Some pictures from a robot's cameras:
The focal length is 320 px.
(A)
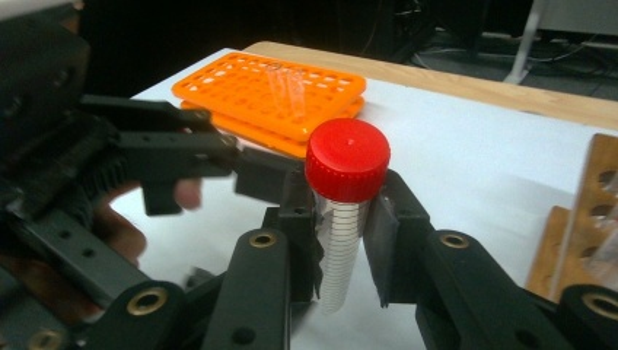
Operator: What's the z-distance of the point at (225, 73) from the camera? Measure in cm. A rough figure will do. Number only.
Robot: 44
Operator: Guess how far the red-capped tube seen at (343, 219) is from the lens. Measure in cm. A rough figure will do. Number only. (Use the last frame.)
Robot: 9
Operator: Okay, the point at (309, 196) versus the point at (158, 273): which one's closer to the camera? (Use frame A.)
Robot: point at (309, 196)
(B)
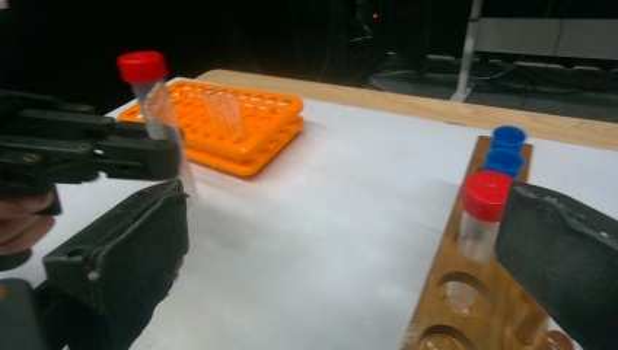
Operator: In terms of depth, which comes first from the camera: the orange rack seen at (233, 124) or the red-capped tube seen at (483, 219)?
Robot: red-capped tube
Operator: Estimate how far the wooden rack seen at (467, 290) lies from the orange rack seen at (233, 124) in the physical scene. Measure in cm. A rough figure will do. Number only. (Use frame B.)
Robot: 26
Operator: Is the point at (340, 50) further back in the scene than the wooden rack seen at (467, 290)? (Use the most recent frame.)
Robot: yes
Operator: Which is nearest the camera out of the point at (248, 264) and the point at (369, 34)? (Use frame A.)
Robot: point at (248, 264)
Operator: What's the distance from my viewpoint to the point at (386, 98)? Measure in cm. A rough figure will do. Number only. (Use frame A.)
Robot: 42
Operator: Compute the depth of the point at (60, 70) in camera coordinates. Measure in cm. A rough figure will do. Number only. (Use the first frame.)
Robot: 12
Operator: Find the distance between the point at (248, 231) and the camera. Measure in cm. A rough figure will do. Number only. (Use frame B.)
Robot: 30
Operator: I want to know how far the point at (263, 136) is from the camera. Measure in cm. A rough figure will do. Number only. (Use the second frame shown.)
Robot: 35
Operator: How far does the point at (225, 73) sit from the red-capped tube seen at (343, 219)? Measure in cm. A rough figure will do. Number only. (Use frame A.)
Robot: 41
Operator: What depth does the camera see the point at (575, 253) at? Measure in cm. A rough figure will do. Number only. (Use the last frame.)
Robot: 6
